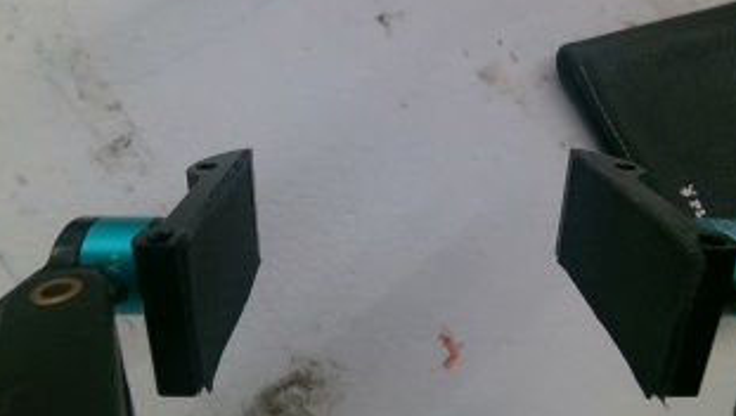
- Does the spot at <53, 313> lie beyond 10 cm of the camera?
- No.
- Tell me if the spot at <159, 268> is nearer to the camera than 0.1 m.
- Yes.
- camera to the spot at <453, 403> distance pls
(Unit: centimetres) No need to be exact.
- Around 17 cm.
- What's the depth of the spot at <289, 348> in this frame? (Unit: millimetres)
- Around 169 mm.
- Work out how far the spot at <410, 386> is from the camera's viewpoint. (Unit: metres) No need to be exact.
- Around 0.17 m.
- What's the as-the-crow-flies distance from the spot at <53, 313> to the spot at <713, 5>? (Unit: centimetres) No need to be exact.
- Around 29 cm.
